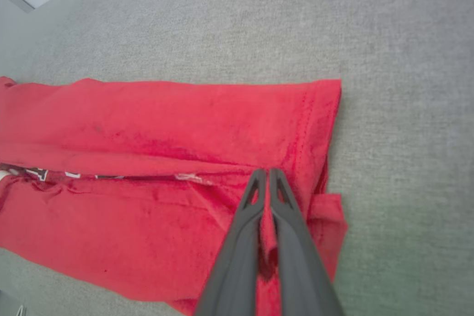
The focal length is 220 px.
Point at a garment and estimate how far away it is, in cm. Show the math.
Position in the image: (116, 161)
Edge pixels: (158, 300), (160, 82)
Apparent span = √((160 − 158)² + (300 − 82)²) = 218 px
Actual span ≈ 14.7 cm
Distance from the camera = focal length × actual span / apparent span = 220 × 14.7 / 218 = 14.8 cm
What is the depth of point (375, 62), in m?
0.128
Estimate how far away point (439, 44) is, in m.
0.121
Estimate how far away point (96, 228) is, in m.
0.155
